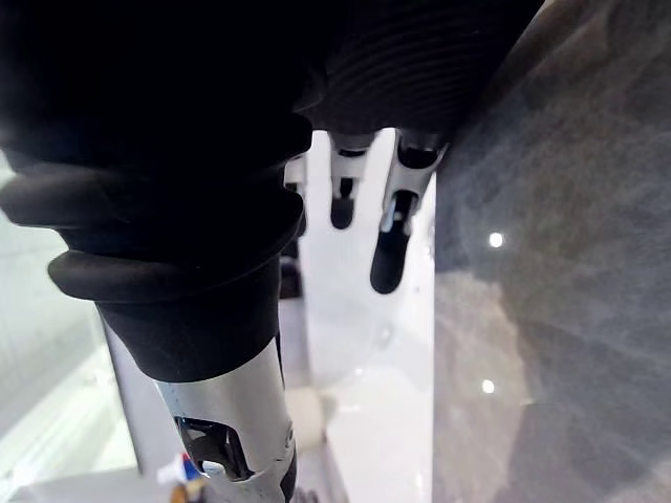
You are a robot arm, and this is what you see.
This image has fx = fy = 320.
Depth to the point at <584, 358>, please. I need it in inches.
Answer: 3.1 in
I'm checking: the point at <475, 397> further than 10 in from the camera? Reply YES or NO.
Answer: NO
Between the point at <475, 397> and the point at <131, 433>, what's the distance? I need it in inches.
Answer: 24.8 in
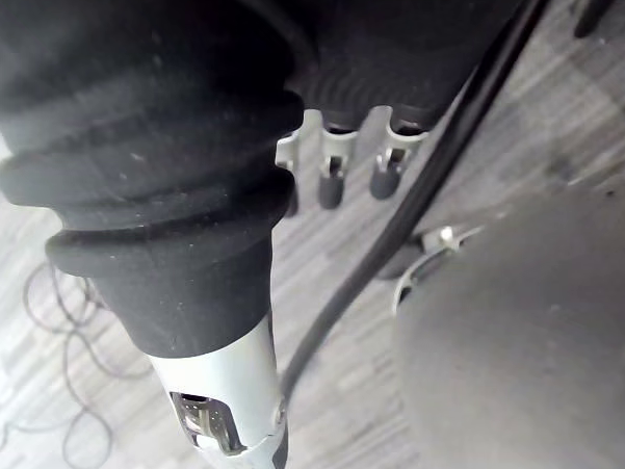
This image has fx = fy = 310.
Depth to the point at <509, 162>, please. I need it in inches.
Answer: 22.0 in
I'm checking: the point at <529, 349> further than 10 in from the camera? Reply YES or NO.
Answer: NO
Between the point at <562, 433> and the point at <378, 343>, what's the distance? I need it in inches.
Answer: 21.6 in
